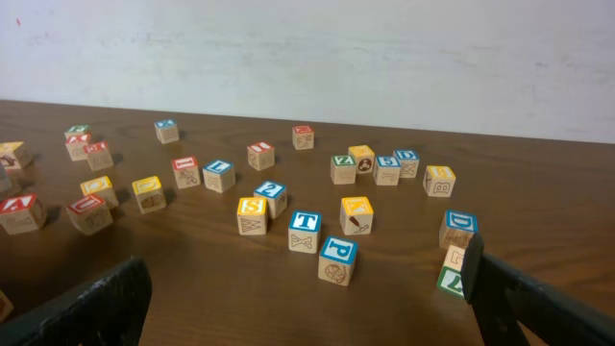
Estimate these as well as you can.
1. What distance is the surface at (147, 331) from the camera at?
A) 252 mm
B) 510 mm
A)
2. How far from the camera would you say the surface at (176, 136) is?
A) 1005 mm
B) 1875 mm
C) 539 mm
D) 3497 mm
C)
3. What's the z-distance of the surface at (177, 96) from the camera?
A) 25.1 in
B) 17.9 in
A)
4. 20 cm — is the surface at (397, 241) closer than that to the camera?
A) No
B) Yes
A)
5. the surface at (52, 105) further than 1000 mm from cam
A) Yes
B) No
B)
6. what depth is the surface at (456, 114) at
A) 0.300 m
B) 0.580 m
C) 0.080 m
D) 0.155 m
B)
